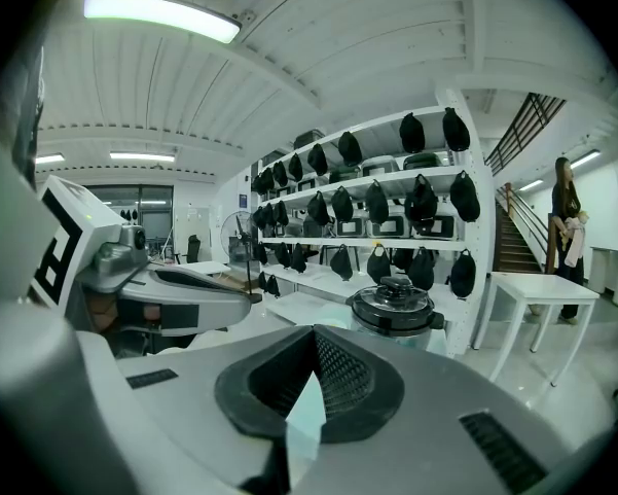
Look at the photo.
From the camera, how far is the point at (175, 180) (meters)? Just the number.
3.23
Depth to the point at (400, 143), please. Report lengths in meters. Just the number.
1.08
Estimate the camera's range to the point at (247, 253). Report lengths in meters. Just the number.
2.38
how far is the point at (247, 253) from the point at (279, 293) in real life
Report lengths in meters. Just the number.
1.05
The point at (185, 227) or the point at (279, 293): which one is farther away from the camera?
point at (185, 227)
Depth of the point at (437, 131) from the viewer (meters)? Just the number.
0.79
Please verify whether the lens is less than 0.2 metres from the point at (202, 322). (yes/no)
Yes.
